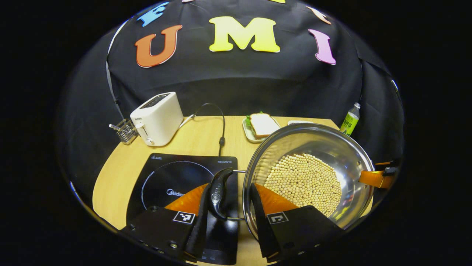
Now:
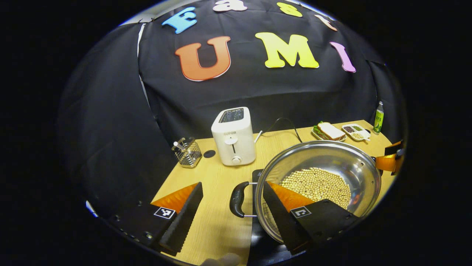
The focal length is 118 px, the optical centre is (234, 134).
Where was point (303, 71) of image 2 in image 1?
[256, 55]
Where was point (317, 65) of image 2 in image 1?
[277, 50]
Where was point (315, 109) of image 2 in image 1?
[264, 97]
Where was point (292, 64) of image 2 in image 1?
[243, 47]
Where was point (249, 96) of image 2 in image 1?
[189, 80]
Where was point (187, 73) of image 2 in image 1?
[139, 61]
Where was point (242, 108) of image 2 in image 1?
[169, 93]
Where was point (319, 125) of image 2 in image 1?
[252, 115]
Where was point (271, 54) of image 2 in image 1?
[220, 37]
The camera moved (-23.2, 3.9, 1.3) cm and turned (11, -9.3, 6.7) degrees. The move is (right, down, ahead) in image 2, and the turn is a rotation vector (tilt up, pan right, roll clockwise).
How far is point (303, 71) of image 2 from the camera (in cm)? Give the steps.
Same point in image 1: (256, 55)
Lens distortion: too large to triangulate
Depth ≈ 44.4 cm
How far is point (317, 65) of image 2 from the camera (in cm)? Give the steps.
Same point in image 1: (277, 50)
Lens distortion: too large to triangulate
Depth ≈ 41.2 cm
